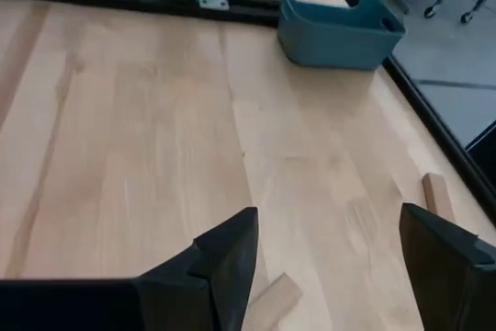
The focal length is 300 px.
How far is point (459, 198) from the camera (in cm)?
39.1
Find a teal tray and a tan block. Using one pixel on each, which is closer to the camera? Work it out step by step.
Teal tray: at (341, 33), depth ≈ 45.1 cm
Tan block: at (273, 296), depth ≈ 24.5 cm
Comparison: 24.5 < 45.1
Closer to the camera: tan block
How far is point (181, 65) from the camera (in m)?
0.42
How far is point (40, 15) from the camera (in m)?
0.41
